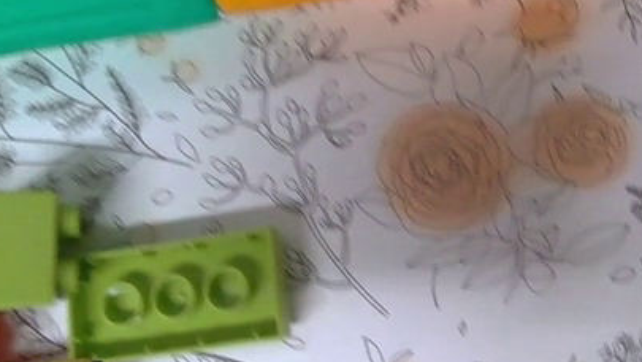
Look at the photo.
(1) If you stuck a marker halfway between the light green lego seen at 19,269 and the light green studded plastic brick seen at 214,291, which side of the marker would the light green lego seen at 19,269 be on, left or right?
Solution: left
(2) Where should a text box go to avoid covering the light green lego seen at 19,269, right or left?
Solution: right
